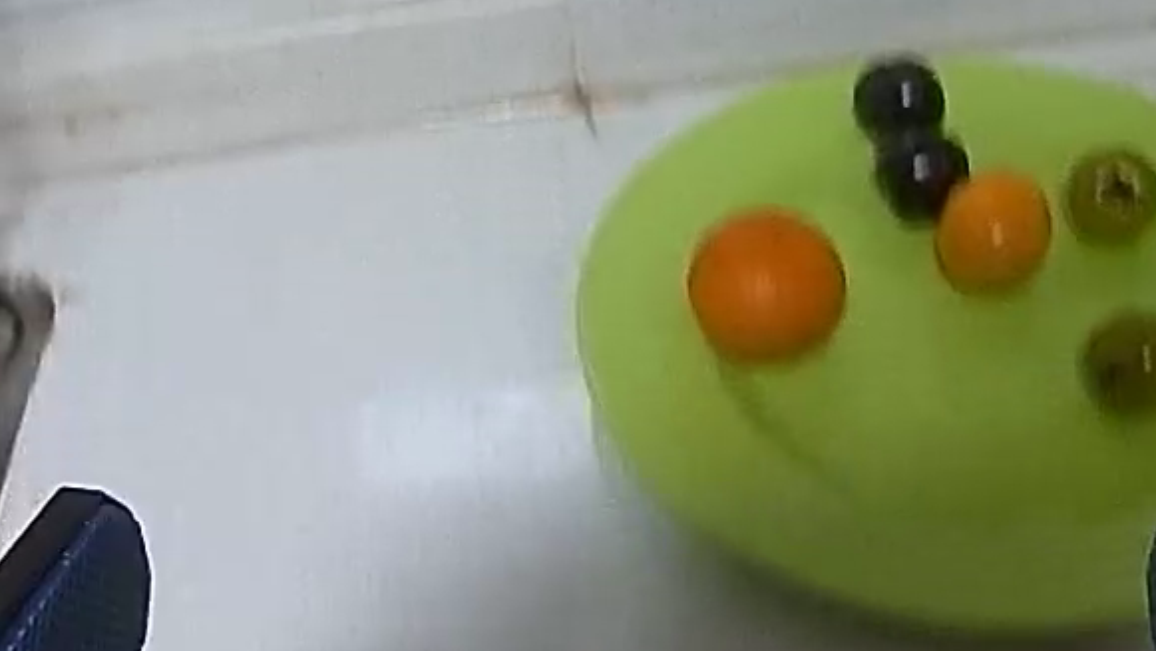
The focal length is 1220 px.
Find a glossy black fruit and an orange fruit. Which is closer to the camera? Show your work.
Glossy black fruit: pixel (922, 162), depth ~ 34.4 cm
Orange fruit: pixel (767, 289), depth ~ 29.9 cm
Compare the depths: 29.9 < 34.4
Closer: orange fruit
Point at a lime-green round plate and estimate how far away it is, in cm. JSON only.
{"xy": [934, 468], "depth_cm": 28.1}
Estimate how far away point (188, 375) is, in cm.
33.1
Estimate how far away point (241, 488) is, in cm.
29.5
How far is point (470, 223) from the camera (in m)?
0.381
